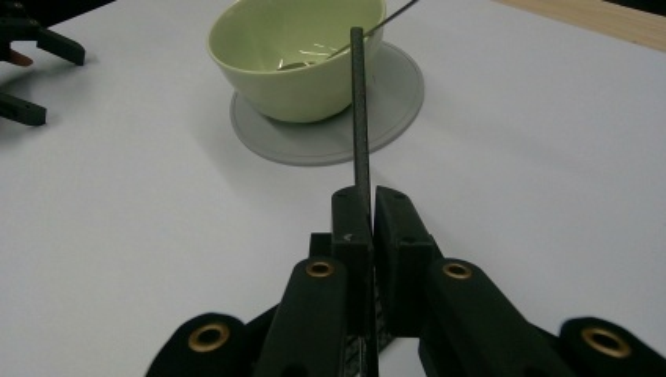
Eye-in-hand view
The surface at [509, 239] sits 19.1 cm from the camera.
The surface at [622, 231] and the surface at [283, 126] are 22.2 cm apart.
The Euclidean distance from the surface at [212, 71] to the surface at [509, 239] measures 29.5 cm.
Between the surface at [212, 71] and the surface at [622, 231], the greater distance from the camera belongs to the surface at [212, 71].
